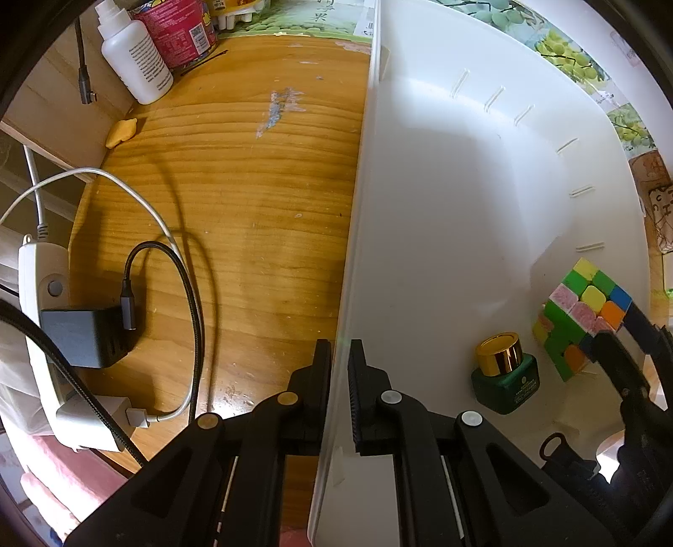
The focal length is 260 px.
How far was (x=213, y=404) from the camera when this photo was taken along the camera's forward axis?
29.6cm

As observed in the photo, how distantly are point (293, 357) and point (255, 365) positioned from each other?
5.0cm

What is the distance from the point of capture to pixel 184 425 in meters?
0.287

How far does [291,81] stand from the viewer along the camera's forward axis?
334 millimetres

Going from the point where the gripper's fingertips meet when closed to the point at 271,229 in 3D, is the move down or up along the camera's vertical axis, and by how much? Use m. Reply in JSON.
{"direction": "up", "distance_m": 0.101}

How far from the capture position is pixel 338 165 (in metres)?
0.330

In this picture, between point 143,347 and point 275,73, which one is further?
point 275,73

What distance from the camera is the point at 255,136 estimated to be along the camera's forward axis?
1.061 ft

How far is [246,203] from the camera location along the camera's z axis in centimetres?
31.7

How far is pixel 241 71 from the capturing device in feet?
1.079

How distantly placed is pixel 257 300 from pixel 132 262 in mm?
215

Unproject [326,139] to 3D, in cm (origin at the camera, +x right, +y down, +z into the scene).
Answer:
(-1.5, -20.4, 33.1)

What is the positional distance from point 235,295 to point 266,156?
7.71 inches

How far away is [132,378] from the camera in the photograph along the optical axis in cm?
28.5

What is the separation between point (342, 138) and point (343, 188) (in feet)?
0.274

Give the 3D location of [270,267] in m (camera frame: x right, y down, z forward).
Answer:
(-0.083, -0.017, 0.315)

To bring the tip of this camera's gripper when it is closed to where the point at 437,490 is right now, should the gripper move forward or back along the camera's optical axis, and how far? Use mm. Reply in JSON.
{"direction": "back", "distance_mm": 88}

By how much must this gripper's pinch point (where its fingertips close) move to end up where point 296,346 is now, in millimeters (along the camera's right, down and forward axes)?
(-50, 47, 182)

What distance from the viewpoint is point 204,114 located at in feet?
1.048

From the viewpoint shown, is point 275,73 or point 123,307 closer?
point 123,307

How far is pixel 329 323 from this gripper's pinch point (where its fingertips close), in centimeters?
18.8

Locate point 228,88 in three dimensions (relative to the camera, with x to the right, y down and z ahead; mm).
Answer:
(-188, -336, 325)

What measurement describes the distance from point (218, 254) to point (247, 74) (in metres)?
0.336

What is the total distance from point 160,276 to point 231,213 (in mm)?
137
